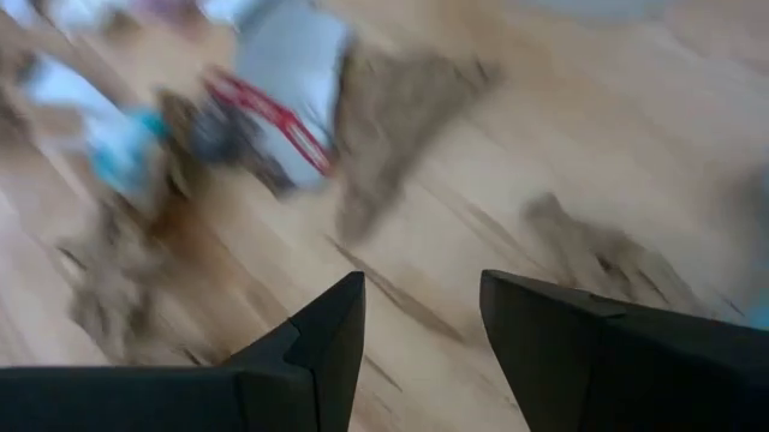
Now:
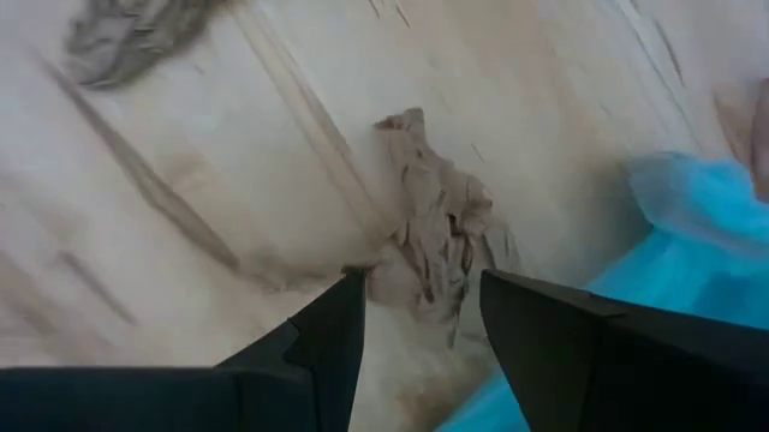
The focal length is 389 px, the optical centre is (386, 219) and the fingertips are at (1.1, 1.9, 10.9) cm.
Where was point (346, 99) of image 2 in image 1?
[500, 205]
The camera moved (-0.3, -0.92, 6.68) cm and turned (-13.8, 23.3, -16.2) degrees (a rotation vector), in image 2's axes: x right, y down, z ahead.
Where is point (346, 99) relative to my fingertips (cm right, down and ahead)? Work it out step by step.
Same point in image 1: (500, 205)
Lens distortion: small
Corrected for the turn = (500, 205) rotated by (13.8, -23.3, 16.2) degrees = (354, 121)
Parallax in y = 121 - 99 = 22 px
Pixels from centre = 121 - 219 = -98 px
Depth = (focal length × move down - pixels from centre × move ahead) / parallax = (389 × (-0.92) - (-98) × 6.68) / 22 = (-357.88 - (-654.64)) / 22 = 296.76 / 22 = 13.5 cm
Right of the camera = (x - centre x) × depth / focal length = (346 - 386) × 13.5 / 389 = -1.4 cm
Down from the camera = (y - centre y) × depth / focal length = (99 - 219) × 13.5 / 389 = -4.2 cm
From the fingertips = (right, down, depth) - fingertips = (-1.4, -4.2, 13.5) - (1.1, 1.9, 10.9) = (-2.5, -6.1, 2.6) cm
Between the fingers? no
